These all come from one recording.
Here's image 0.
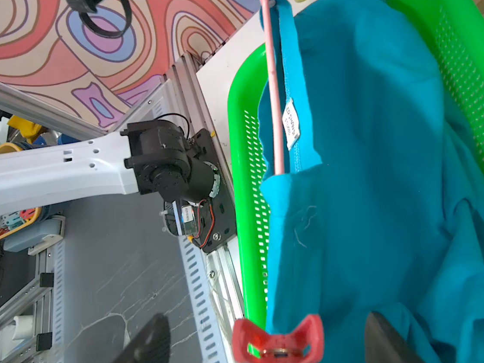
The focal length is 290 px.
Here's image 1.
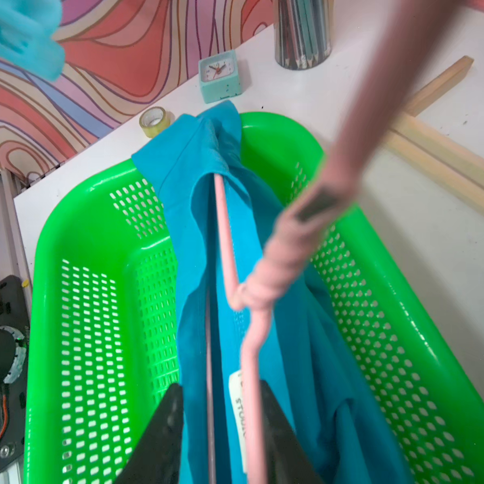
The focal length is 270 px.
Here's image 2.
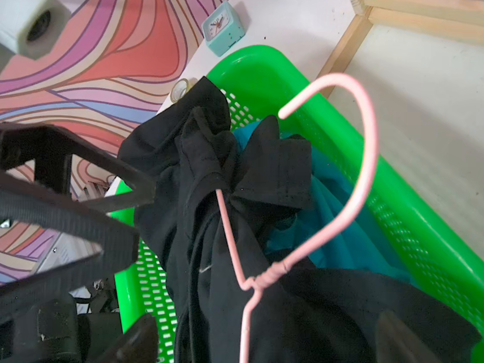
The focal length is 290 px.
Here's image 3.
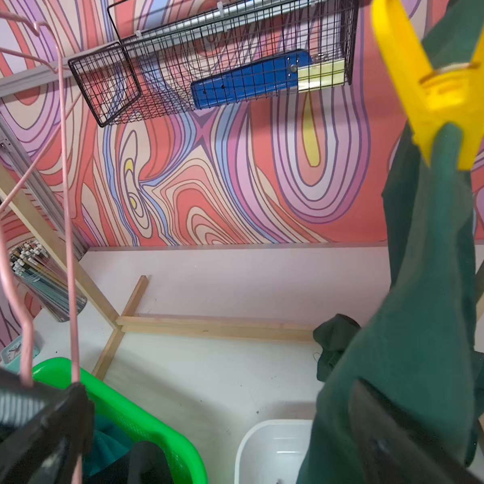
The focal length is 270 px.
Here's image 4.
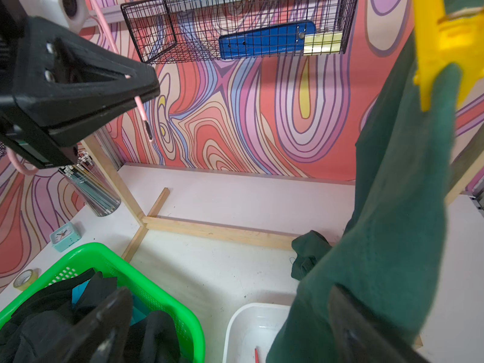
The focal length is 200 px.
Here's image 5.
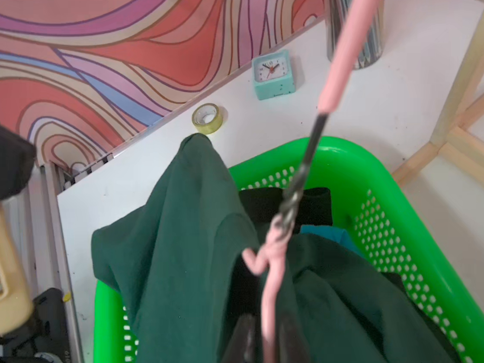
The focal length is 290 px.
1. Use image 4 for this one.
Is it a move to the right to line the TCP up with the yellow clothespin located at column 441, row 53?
yep
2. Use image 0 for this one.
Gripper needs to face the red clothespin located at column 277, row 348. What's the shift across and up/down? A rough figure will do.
0 inches to the left and 1 inch down to line up with the red clothespin located at column 277, row 348.
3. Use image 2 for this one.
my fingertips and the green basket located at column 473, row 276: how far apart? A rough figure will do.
It's 5 inches.
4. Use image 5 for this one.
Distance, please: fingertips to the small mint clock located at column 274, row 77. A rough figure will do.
About 15 inches from the small mint clock located at column 274, row 77.
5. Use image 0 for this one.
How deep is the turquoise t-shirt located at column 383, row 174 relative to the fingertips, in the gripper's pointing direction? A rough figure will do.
The turquoise t-shirt located at column 383, row 174 is 8 inches ahead.
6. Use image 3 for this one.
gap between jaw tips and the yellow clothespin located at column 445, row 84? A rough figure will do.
Looks like 4 inches.
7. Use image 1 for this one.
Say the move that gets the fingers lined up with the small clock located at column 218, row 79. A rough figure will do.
Go 0 inches to the left and 4 inches up.
